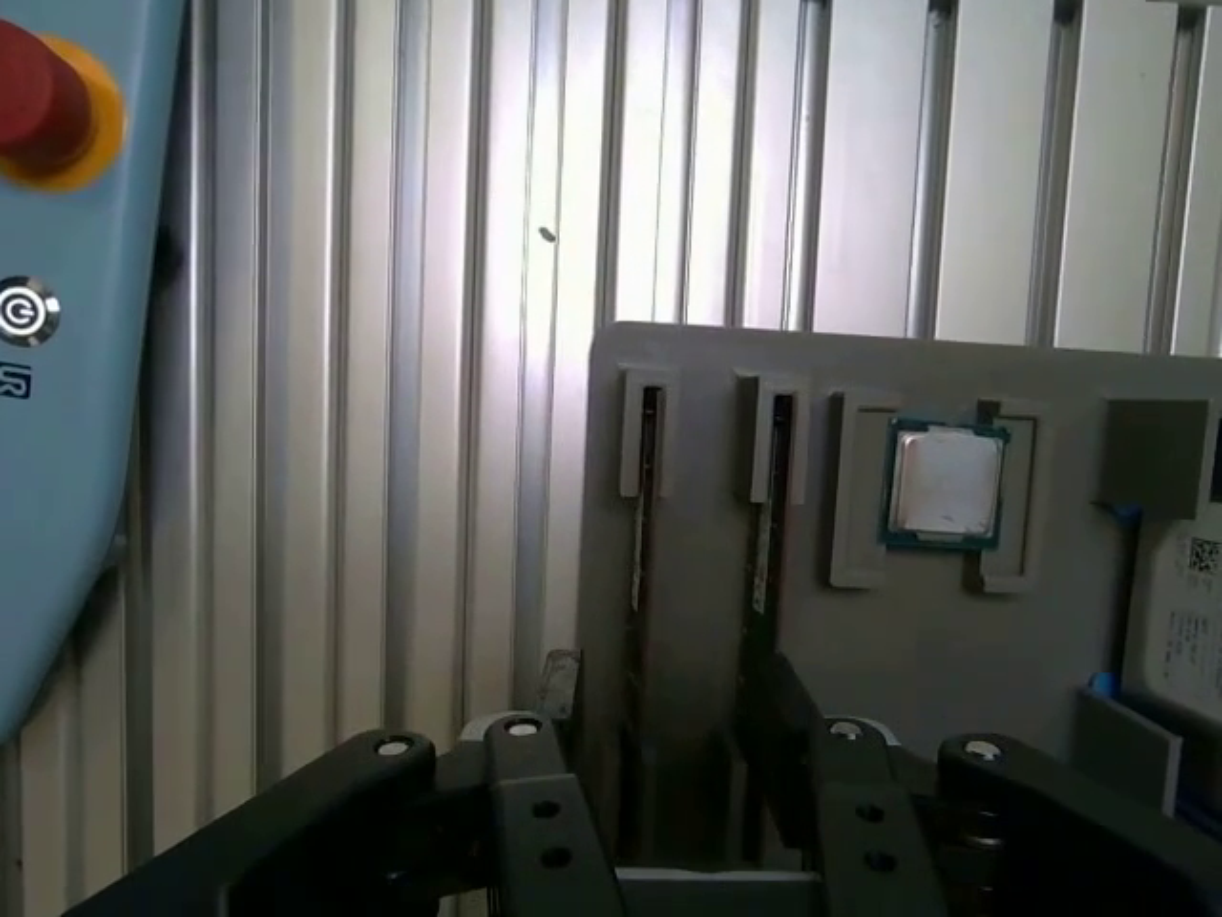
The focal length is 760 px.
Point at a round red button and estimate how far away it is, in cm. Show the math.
Pixel: (44, 96)
Opposite edges: (46, 46), (46, 170)
Size in the image = 170 − 46 = 124 px
True size ≈ 2.8 cm
Distance = focal length × true size / size in the image = 760 × 2.8 / 124 = 17.2 cm
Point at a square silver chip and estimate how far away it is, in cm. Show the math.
Pixel: (948, 467)
Opposite edges: (940, 540), (951, 428)
Size in the image = √((951 − 940)² + (540 − 428)²) = 113 px
True size ≈ 3.3 cm
Distance = focal length × true size / size in the image = 760 × 3.3 / 113 = 22.2 cm
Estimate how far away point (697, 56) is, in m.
0.226
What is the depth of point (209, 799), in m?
0.237
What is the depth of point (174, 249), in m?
0.221
